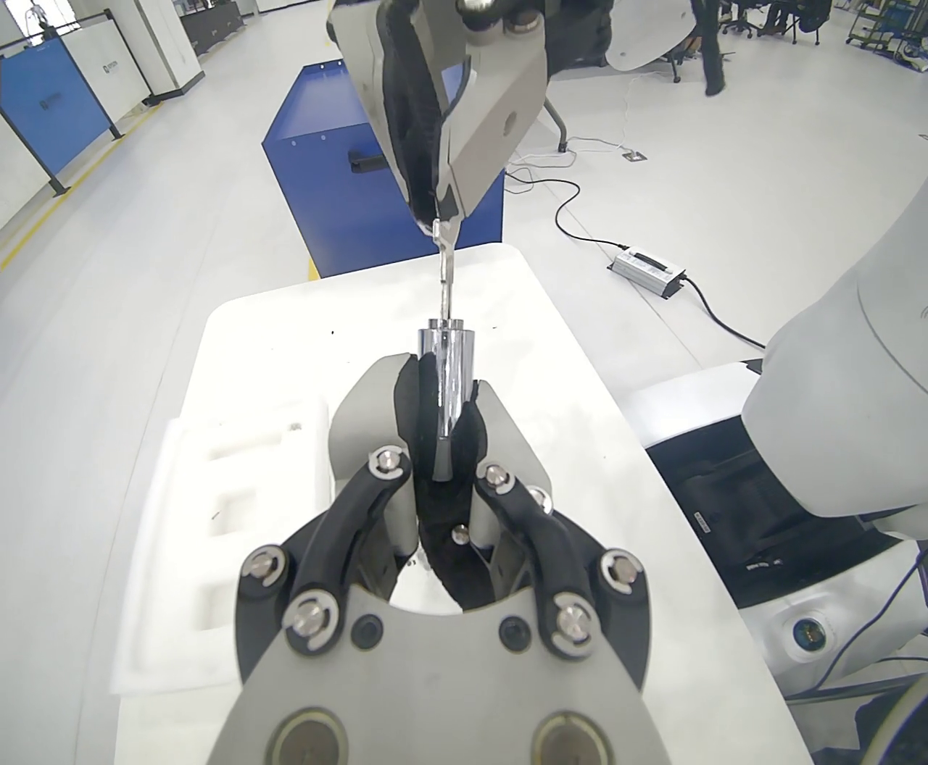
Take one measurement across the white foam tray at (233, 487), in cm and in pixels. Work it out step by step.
Actual size ≈ 28.8 cm
Edges: (195, 687), (258, 413)
Size in the image = sqrt((258 - 195)^2 + (687 - 413)^2) = 281 px
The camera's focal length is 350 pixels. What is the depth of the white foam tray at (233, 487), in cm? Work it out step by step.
Depth = focal length * actual size / size in the image = 350 * 28.8 / 281 = 35.9 cm
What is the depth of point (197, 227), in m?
2.086
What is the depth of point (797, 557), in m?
0.560
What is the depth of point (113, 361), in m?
1.461
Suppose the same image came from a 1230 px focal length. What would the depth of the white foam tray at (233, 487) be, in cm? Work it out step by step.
Depth = focal length * actual size / size in the image = 1230 * 28.8 / 281 = 126.1 cm
